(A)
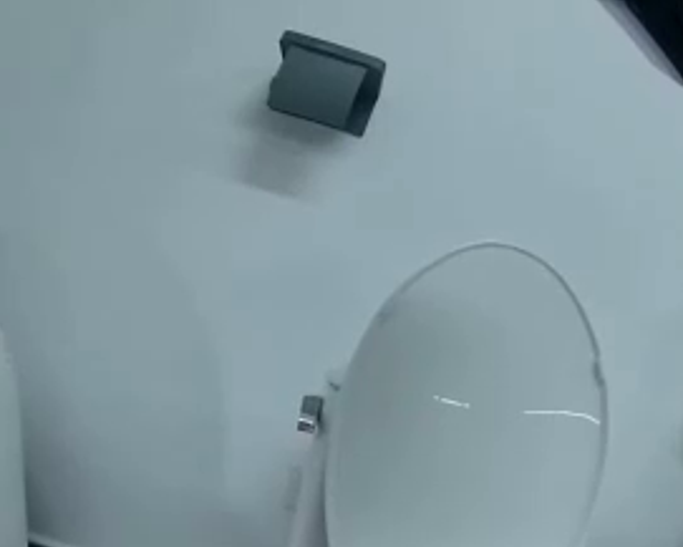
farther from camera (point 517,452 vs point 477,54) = point 477,54
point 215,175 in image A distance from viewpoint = 71.8 cm
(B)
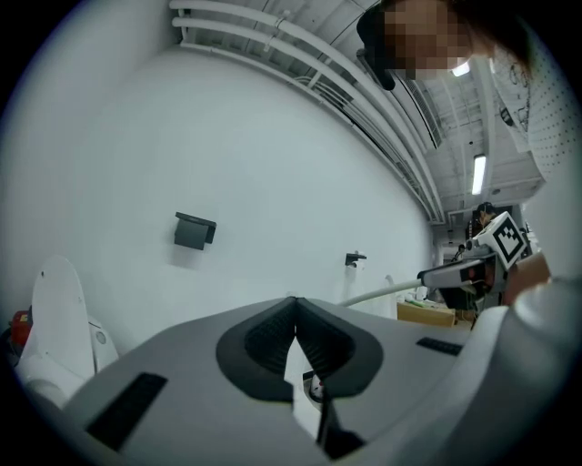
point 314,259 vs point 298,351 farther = point 314,259
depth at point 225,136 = 66.3 cm
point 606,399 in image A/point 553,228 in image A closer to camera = point 606,399 in image A
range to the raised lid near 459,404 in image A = 39.2 cm
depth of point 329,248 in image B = 98.4 cm
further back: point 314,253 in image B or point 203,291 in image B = point 314,253 in image B
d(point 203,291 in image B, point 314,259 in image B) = 67.9 cm
